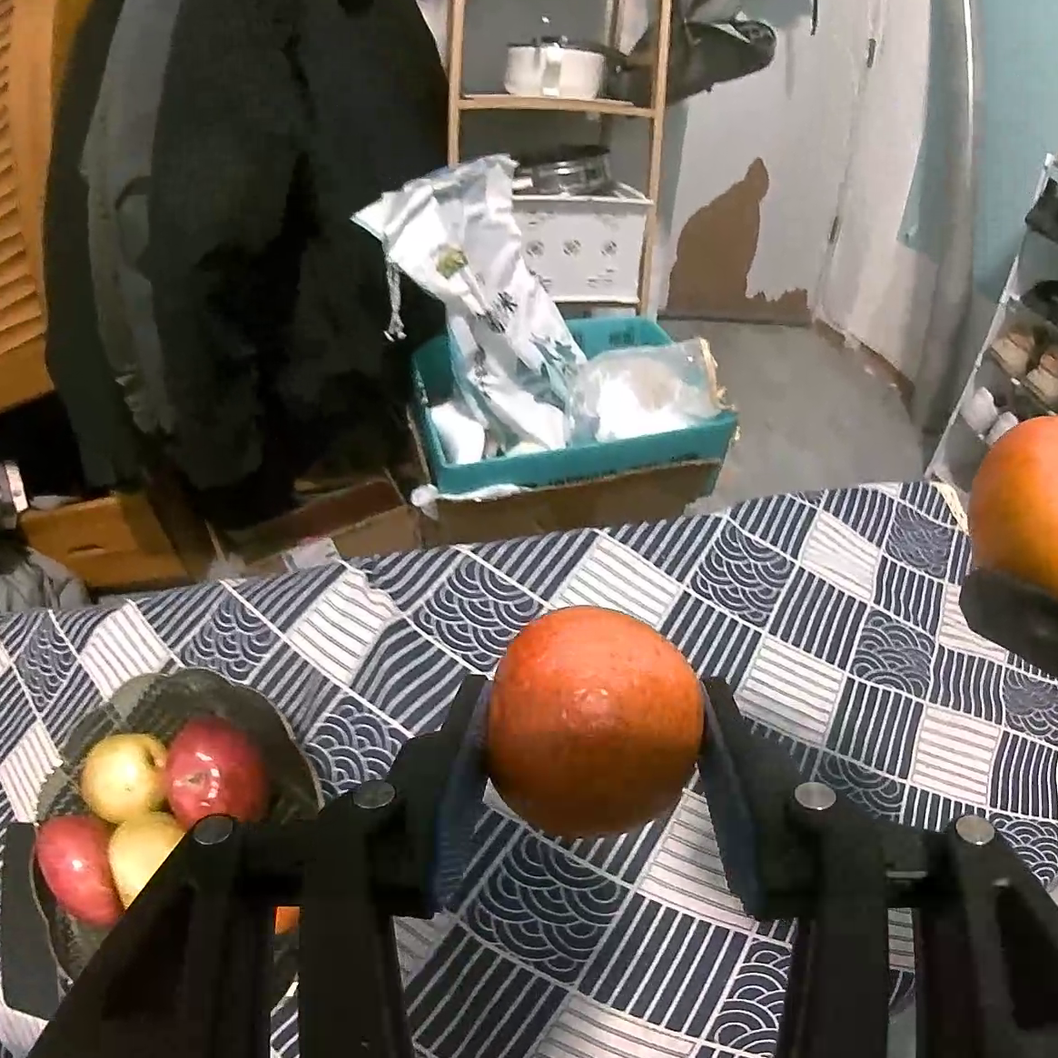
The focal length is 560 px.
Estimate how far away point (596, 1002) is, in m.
0.214
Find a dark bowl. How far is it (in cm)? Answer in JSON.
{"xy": [157, 704], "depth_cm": 29.5}
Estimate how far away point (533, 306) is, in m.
0.647
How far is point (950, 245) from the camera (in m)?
1.115
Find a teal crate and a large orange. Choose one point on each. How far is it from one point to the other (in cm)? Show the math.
Teal crate: pixel (596, 335), depth ≈ 75.7 cm
Large orange: pixel (596, 708), depth ≈ 9.0 cm
Gap across the image ≈ 32.5 cm
Depth gap = 75.7 - 9.0 = 66.7 cm
Distance = sqrt(gap across the image^2 + depth gap^2) = sqrt(32.5^2 + 66.7^2) = 74.2 cm
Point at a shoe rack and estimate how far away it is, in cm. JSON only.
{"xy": [1030, 368], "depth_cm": 86.0}
